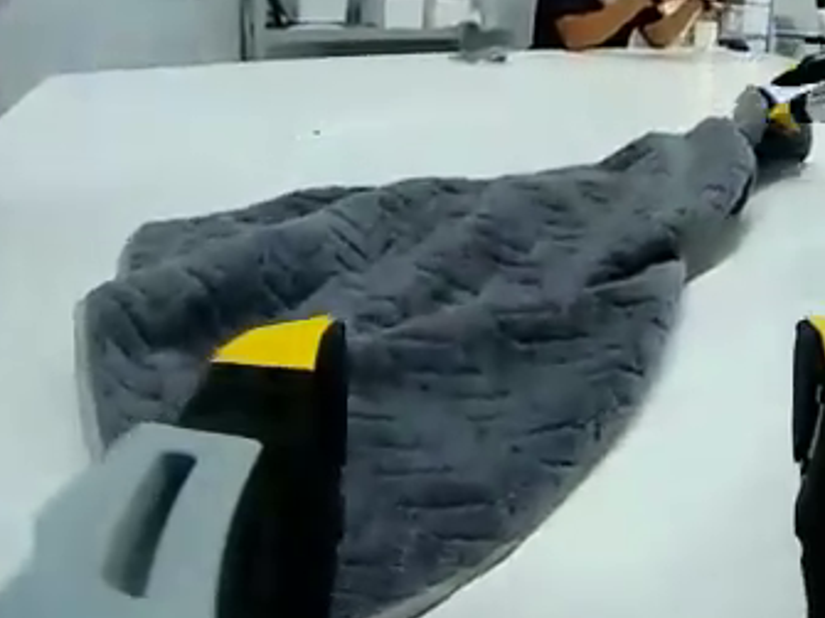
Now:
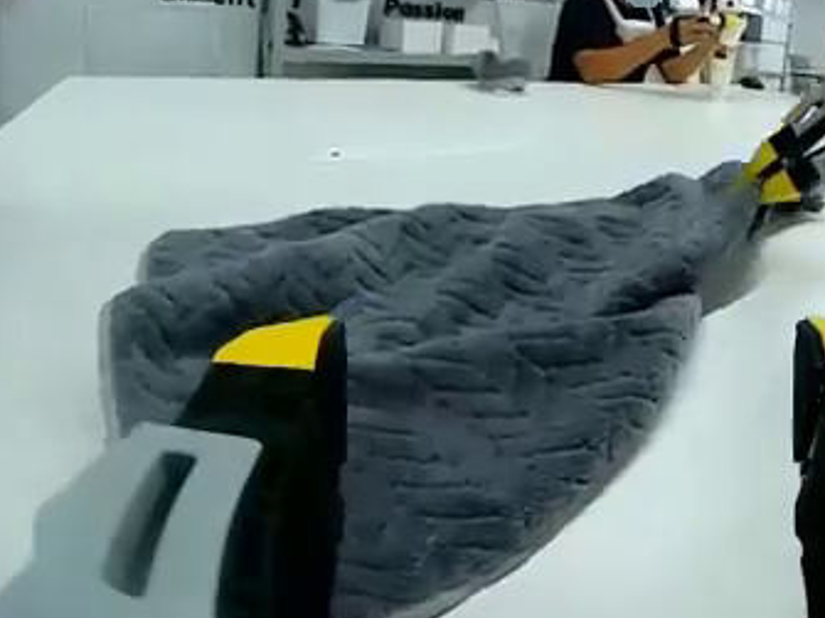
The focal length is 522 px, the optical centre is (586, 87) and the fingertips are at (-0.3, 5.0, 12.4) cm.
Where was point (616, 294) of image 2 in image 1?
[601, 262]
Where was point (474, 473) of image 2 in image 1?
[456, 459]
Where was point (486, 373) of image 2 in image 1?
[466, 351]
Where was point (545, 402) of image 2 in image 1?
[528, 380]
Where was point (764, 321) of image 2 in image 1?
[752, 284]
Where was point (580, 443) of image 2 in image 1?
[565, 422]
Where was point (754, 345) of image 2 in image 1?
[742, 310]
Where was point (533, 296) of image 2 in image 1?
[516, 268]
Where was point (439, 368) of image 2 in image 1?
[418, 348]
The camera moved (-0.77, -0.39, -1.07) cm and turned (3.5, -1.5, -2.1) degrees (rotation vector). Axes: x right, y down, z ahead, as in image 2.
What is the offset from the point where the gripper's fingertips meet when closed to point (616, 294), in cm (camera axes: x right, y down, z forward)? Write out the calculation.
Same point in image 1: (601, 262)
Lens distortion: too large to triangulate
Depth: about 30.2 cm
Right of the camera: about 1.9 cm
Down from the camera: about 12.7 cm
From the fingertips = (right, down, depth) - fingertips = (1.9, 12.7, 30.2) - (-0.3, 5.0, 12.4) = (2.2, 7.7, 17.8) cm
Between the fingers? no
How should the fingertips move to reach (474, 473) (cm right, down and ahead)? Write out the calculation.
Same point in image 1: (456, 459)
Lens distortion: too large to triangulate
Depth: about 15.6 cm
Right of the camera: about -4.3 cm
Down from the camera: about 14.8 cm
From the fingertips = (right, down, depth) - fingertips = (-4.3, 14.8, 15.6) - (-0.3, 5.0, 12.4) = (-4.0, 9.8, 3.2) cm
Between the fingers? no
